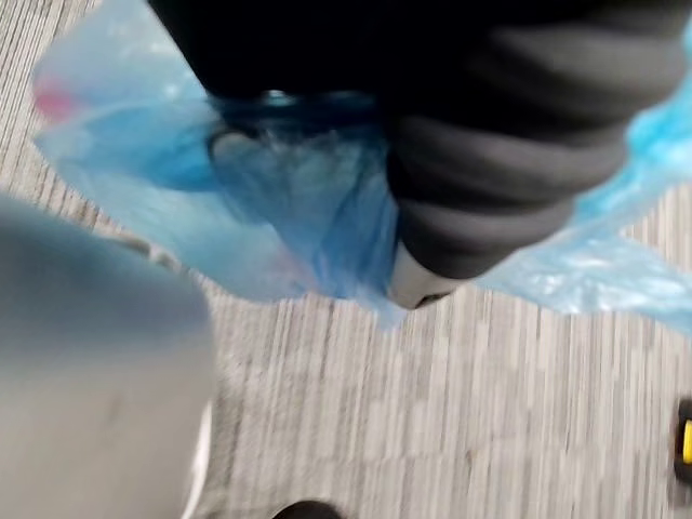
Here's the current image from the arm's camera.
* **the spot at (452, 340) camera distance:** 29.0 inches
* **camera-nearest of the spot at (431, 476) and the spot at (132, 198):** the spot at (132, 198)
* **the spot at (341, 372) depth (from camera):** 23.7 inches
